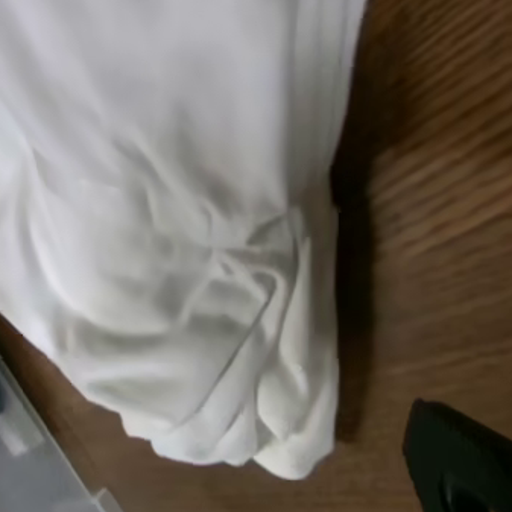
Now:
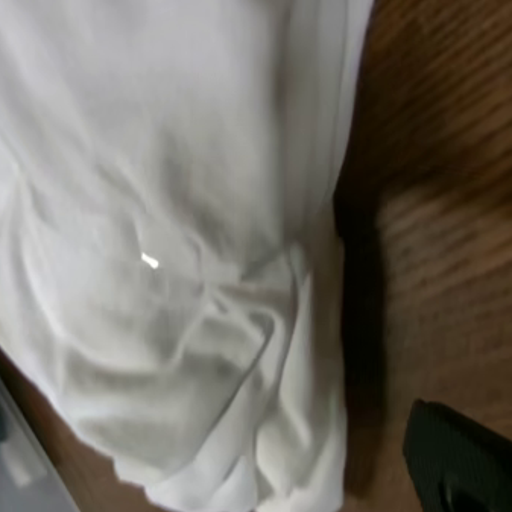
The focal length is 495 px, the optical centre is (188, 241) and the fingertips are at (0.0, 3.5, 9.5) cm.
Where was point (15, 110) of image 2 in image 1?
[29, 88]
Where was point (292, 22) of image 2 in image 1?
[300, 4]
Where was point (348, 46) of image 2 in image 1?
[348, 28]
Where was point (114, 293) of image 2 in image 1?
[125, 261]
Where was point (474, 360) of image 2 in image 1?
[452, 311]
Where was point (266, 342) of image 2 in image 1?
[268, 300]
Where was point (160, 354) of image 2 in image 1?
[168, 316]
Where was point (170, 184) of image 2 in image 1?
[184, 157]
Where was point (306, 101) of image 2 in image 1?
[309, 81]
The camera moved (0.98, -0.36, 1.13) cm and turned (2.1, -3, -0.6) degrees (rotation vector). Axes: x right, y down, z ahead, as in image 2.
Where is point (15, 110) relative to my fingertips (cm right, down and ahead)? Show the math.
Same point in image 1: (29, 88)
Lens distortion: small
Corrected for the turn = (29, 88) rotated by (-2.1, 3, 0.6) degrees = (60, 108)
Shift in x = 60 - 15 = 45 px
Pixels from centre = 60 - 188 = -128 px
Depth = (focal length * move right - pixels from centre * move ahead) / shift = (495 * 0.98 - (-128) * 1.13) / 45 = (485.1 - (-144.64)) / 45 = 629.74 / 45 = 14.0 cm
Right of the camera = (x - centre x) * depth / focal length = (15 - 188) * 14.0 / 495 = -4.9 cm
Down from the camera = (y - centre y) * depth / focal length = (110 - 241) * 14.0 / 495 = -3.7 cm
From the fingertips = (right, down, depth) - fingertips = (-4.9, -3.7, 14.0) - (0.0, 3.5, 9.5) = (-4.9, -7.2, 4.5) cm
Would the fingertips close on that exact spot? no
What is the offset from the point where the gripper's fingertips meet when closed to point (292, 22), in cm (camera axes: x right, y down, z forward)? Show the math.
Same point in image 1: (300, 4)
Lens distortion: small
Corrected for the turn = (300, 4) rotated by (-2.1, 3, 0.6) degrees = (328, 24)
Shift in x = 328 - 292 = 36 px
Pixels from centre = 328 - 188 = 140 px
Depth = (focal length * move right - pixels from centre * move ahead) / shift = (495 * 0.98 - 140 * 1.13) / 36 = (485.1 - 158.2) / 36 = 326.9 / 36 = 9.1 cm
Right of the camera = (x - centre x) * depth / focal length = (292 - 188) * 9.1 / 495 = 1.9 cm
Down from the camera = (y - centre y) * depth / focal length = (22 - 241) * 9.1 / 495 = -4.0 cm
From the fingertips = (right, down, depth) - fingertips = (1.9, -4.0, 9.1) - (0.0, 3.5, 9.5) = (1.9, -7.5, -0.4) cm
Would the fingertips close on that exact spot? no
